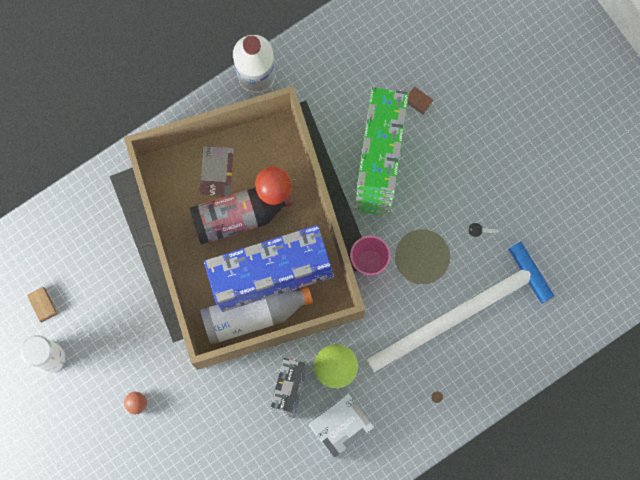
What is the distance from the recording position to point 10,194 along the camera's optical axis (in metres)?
3.726

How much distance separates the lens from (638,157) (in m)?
2.772

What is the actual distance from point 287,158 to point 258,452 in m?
0.513

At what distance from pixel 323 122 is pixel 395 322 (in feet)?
1.231

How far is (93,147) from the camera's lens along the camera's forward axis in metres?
3.744

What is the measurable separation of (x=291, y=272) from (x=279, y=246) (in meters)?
0.050

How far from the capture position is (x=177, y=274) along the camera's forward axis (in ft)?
8.987

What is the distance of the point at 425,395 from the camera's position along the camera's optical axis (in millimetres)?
2705

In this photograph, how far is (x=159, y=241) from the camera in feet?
8.630

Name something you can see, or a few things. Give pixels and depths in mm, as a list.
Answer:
- cup (370,255): 2740 mm

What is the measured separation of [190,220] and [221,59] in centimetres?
109.7

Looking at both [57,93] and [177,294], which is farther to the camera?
[57,93]

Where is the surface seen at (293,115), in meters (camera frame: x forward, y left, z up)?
(2.780, 0.047, 0.219)

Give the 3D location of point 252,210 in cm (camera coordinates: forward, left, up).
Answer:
(269.0, 11.5, 5.0)

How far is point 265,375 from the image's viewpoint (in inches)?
106.79

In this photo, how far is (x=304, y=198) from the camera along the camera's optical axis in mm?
2760

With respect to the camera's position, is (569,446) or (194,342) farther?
(569,446)
